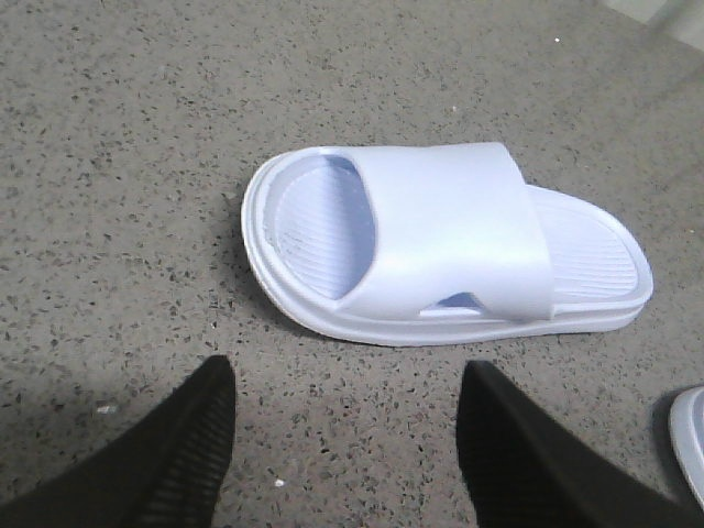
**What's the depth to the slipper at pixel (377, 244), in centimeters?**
20.8 centimeters

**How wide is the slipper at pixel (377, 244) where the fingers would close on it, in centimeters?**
8.9 centimeters

